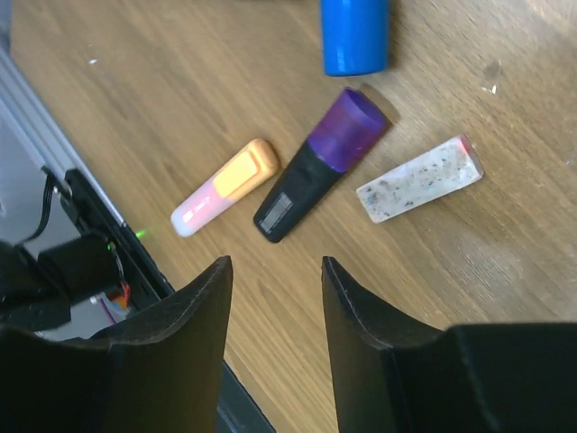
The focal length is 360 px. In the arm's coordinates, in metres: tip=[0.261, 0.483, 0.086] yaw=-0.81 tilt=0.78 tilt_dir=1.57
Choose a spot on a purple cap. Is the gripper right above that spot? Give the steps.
Purple cap: at (353, 124)
Where the gripper would land: (349, 218)
Gap right in the image ≈ 0.009 m
Gap up in the image ≈ 0.053 m
Image right, in the arm's axes = (cos(yaw), sin(yaw)) = (cos(-0.81), sin(-0.81)) = (0.689, -0.724)
Image up, in the arm's axes = (-sin(yaw), cos(yaw)) = (0.724, 0.689)
Move = gap right × image right + gap up × image up = 0.009 × (0.689, -0.724) + 0.053 × (0.724, 0.689) = (0.045, 0.030) m
Goal = tip + move = (0.261, 0.483) + (0.045, 0.030) = (0.306, 0.513) m
Distance to move = √(0.045² + 0.030²) = 0.054 m
Lined up (within 0.02 m)? 0.054 ≥ 0.02, so no
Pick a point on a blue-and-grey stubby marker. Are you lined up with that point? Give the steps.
Blue-and-grey stubby marker: at (353, 24)
Where the gripper would land: (349, 218)
Gap right in the image ≈ 0.013 m
Gap up in the image ≈ 0.092 m
Image right, in the arm's axes = (cos(yaw), sin(yaw)) = (cos(-0.81), sin(-0.81)) = (0.689, -0.724)
Image up, in the arm's axes = (-sin(yaw), cos(yaw)) = (0.724, 0.689)
Move = gap right × image right + gap up × image up = 0.013 × (0.689, -0.724) + 0.092 × (0.724, 0.689) = (0.076, 0.054) m
Goal = tip + move = (0.261, 0.483) + (0.076, 0.054) = (0.337, 0.537) m
Distance to move = √(0.076² + 0.054²) = 0.093 m
Lined up (within 0.02 m)? 0.093 ≥ 0.02, so no
